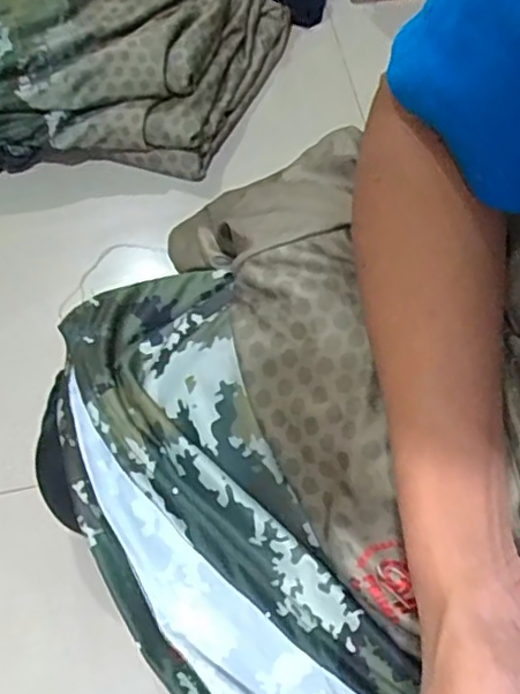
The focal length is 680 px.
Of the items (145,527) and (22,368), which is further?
(22,368)

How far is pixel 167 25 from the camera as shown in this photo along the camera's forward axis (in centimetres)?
70.2

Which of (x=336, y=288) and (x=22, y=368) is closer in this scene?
(x=336, y=288)

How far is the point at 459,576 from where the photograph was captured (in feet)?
0.916

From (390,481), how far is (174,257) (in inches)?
13.56

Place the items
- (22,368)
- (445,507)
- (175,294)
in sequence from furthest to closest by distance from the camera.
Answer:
(22,368) > (175,294) > (445,507)

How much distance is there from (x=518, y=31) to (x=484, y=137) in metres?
0.054

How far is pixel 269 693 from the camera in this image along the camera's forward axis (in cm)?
42.5

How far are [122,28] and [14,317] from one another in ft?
1.049

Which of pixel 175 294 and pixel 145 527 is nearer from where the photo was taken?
pixel 145 527

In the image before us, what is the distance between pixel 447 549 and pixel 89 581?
14.20 inches

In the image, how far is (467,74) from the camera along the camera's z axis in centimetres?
32.5

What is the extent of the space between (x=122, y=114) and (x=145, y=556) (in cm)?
45.0

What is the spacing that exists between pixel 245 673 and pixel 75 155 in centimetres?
54.1

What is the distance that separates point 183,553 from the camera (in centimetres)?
45.0

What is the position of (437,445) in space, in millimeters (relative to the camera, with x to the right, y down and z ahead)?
(83, 47, 316)

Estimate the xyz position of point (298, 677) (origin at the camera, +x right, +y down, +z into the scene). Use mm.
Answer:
(24, 208, 421)

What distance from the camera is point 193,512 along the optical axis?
435 millimetres

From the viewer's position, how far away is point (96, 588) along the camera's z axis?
21.69 inches

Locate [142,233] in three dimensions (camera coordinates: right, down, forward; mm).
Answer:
(-120, -115, 706)

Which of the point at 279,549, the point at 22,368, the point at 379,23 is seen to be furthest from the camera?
the point at 379,23

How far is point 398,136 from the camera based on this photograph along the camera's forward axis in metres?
0.367

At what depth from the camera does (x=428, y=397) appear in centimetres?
32.6
